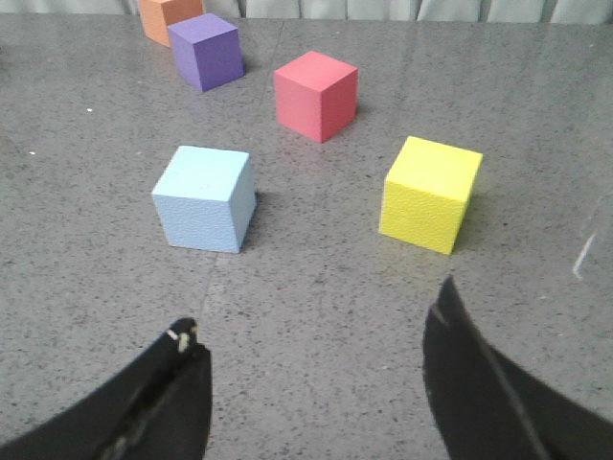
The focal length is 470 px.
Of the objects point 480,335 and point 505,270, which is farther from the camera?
point 505,270

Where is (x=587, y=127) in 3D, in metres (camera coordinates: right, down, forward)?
(0.295, -0.094, 0.494)

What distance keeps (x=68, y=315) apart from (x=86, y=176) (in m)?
0.160

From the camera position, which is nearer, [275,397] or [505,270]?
[275,397]

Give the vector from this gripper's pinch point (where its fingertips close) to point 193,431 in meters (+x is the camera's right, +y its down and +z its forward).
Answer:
(-0.027, 0.015, -0.013)

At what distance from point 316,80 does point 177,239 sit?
0.203 meters

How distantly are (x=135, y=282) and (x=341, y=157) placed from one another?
226 millimetres

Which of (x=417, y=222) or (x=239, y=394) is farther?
(x=417, y=222)

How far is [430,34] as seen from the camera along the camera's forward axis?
0.656m

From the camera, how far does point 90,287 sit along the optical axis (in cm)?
36.3

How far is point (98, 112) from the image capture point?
536 millimetres

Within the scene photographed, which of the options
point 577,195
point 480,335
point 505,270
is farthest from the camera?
point 577,195

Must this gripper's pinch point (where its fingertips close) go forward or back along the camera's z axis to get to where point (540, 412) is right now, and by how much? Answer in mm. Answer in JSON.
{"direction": "back", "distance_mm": 45}

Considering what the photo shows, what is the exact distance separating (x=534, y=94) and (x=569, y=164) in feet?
0.417

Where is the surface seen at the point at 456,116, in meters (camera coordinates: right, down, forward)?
(0.166, -0.111, 0.516)

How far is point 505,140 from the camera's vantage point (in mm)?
483

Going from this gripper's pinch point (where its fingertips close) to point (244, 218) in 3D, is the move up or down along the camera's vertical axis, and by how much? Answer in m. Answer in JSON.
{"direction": "up", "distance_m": 0.032}

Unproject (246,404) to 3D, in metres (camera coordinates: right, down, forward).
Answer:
(-0.036, 0.116, 0.296)

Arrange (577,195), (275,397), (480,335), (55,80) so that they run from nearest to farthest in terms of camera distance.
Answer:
(480,335) → (275,397) → (577,195) → (55,80)

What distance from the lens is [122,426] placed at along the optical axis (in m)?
0.070

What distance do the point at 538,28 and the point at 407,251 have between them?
47.4cm

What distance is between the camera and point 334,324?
33.5 centimetres

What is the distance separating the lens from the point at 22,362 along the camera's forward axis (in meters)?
0.320

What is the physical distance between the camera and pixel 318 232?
39.8cm

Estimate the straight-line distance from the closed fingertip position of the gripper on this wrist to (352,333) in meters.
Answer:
0.220

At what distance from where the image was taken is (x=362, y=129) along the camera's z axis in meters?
0.502

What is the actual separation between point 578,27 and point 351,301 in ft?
1.878
